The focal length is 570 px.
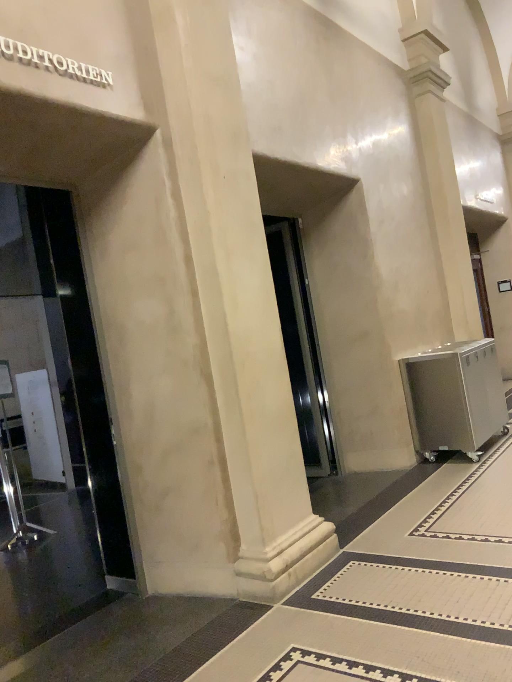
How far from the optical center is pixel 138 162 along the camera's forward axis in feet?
10.9

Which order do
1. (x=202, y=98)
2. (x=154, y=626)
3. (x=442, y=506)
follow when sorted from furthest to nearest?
(x=442, y=506) > (x=202, y=98) > (x=154, y=626)

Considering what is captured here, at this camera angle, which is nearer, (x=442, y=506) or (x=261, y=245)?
(x=261, y=245)

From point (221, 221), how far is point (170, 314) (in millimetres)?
624

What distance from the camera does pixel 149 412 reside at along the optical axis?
11.2 feet

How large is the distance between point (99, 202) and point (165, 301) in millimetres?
744

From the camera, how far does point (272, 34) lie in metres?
4.44

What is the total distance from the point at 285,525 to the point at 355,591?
61 cm

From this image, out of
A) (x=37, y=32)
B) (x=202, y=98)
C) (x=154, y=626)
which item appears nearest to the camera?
(x=37, y=32)

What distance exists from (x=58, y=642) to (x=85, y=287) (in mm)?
1992

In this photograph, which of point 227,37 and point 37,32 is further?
point 227,37

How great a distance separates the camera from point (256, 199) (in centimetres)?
360

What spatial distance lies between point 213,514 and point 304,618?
2.53 ft

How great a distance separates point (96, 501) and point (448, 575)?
218cm

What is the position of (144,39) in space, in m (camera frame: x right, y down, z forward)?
(-0.63, -1.66, 3.21)

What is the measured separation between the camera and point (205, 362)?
328 centimetres

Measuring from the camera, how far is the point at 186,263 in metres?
3.28

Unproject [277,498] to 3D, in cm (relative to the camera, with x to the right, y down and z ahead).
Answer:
(14, 99, 341)

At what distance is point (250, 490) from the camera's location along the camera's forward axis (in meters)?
3.24

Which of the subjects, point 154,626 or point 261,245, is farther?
point 261,245

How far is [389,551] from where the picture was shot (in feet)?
11.2

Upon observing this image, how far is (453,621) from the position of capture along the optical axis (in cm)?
257

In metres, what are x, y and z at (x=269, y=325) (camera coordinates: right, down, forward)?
(0.09, -0.05, 3.56)
